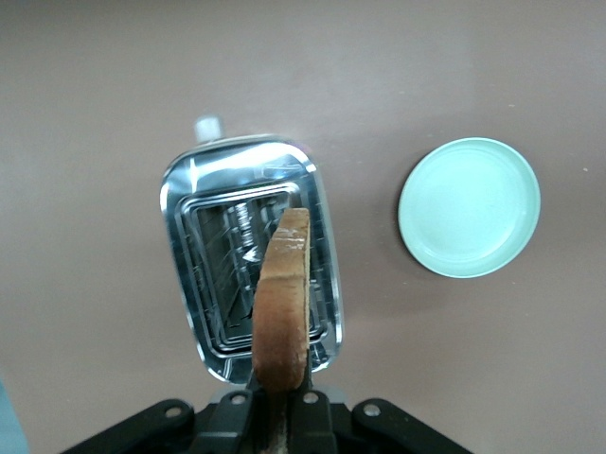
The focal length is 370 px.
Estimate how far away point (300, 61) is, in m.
0.48
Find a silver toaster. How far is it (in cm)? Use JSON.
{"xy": [228, 189], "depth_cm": 33.2}
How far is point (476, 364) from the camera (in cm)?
58.5
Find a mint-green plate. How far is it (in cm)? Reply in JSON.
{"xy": [470, 200], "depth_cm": 52.5}
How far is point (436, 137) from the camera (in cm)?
51.0
